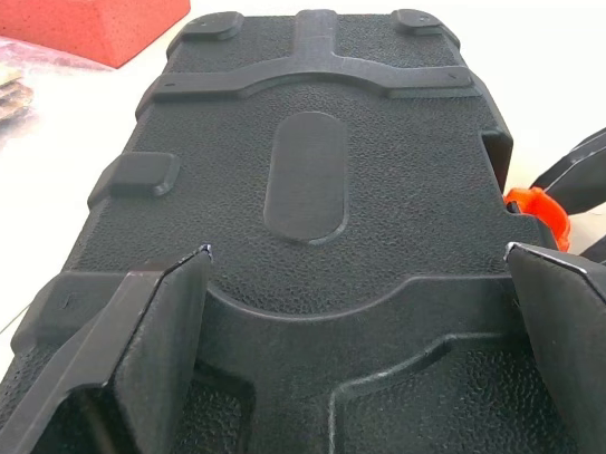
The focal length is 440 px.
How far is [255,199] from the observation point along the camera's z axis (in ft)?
0.397

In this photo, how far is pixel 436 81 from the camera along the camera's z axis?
145 millimetres

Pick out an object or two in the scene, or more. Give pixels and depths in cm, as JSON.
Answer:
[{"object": "textured lid", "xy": [314, 181], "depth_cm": 12.3}]

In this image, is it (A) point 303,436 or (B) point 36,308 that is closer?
(A) point 303,436

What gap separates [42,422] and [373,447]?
5.5 cm

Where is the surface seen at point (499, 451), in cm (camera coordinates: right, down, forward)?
(3.6, 4.2, 7.8)

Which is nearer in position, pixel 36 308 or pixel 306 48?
pixel 36 308

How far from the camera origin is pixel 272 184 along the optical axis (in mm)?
124

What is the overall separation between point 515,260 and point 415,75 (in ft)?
0.274

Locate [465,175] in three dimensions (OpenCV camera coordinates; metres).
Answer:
(0.045, -0.014, 0.120)

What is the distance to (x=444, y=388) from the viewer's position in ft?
0.281

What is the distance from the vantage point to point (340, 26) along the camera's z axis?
0.589 feet

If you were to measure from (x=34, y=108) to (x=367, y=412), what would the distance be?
0.805ft

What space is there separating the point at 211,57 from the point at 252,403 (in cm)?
13.5

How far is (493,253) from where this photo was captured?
0.103m

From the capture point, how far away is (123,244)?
0.114 m

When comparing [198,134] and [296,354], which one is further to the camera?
[198,134]

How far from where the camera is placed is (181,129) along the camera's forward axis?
0.143 m
